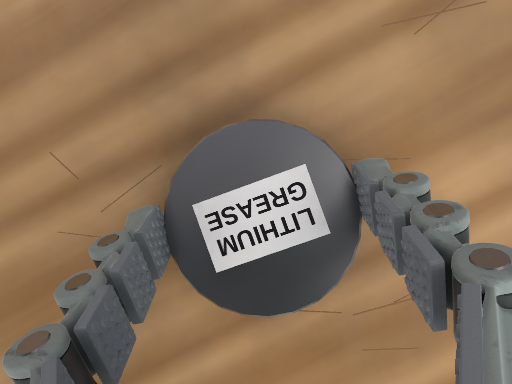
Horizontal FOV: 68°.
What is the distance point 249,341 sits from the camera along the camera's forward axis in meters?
0.226

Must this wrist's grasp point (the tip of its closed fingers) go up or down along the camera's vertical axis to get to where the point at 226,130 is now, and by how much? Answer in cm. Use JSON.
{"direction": "up", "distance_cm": 3.7}

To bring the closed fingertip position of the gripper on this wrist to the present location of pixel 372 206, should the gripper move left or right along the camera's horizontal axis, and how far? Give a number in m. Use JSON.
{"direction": "right", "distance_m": 0.040}

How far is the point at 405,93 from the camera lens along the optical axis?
0.216 m

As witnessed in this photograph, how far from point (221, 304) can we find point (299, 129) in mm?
80

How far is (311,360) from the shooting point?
22.3 centimetres

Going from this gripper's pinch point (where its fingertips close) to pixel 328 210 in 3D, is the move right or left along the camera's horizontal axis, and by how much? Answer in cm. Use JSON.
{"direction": "right", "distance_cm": 2.8}

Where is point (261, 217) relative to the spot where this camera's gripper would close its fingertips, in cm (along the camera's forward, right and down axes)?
(0.8, 0.1, -0.1)

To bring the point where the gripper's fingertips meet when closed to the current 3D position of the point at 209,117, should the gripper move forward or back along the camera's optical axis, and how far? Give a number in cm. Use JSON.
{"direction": "forward", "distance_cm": 7.7}

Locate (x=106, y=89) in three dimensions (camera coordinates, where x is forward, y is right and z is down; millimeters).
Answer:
(232, -91, -62)

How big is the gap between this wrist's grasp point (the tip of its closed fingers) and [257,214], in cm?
0.8

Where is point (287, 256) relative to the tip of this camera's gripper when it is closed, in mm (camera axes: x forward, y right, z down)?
(7, 12, 15)

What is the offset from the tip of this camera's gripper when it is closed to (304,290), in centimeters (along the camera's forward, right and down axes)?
(0.7, 1.9, 2.9)

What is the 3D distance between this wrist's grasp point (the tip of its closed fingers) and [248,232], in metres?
0.010

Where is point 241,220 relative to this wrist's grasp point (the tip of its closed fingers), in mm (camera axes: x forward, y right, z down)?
(8, -7, 0)

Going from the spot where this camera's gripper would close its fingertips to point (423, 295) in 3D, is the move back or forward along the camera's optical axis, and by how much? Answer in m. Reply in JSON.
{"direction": "back", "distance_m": 0.054}

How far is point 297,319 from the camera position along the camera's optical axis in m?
0.224

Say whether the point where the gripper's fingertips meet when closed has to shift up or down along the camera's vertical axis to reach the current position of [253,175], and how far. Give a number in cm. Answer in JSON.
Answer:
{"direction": "up", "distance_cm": 1.9}

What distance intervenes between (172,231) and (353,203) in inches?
2.99

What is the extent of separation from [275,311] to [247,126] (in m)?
0.077
